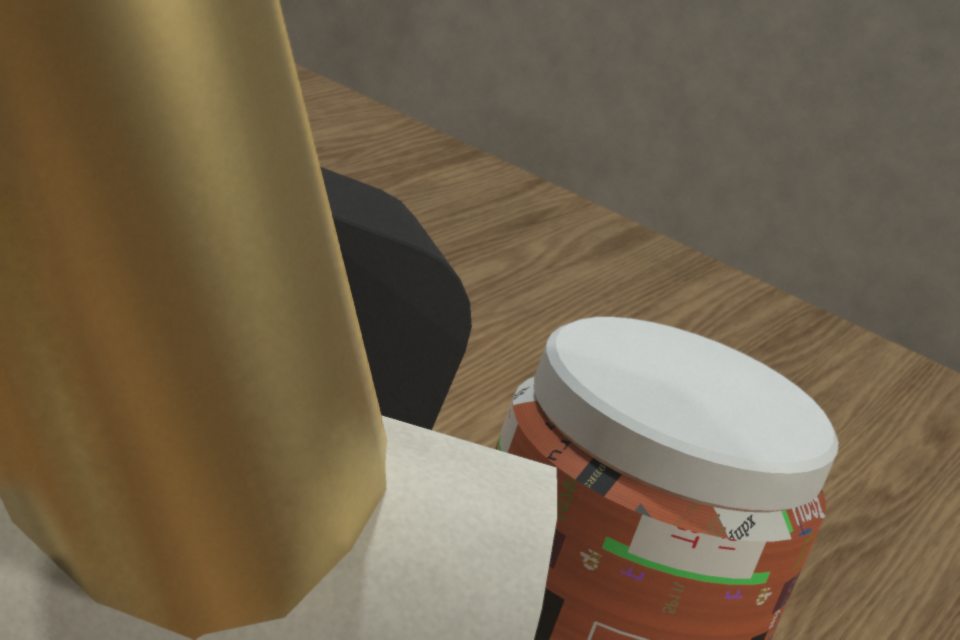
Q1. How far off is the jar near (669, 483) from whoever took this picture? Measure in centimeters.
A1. 47 cm

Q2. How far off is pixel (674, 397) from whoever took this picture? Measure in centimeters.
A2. 50 cm

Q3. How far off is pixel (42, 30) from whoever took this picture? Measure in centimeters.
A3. 15 cm

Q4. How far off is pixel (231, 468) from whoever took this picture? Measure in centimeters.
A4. 18 cm

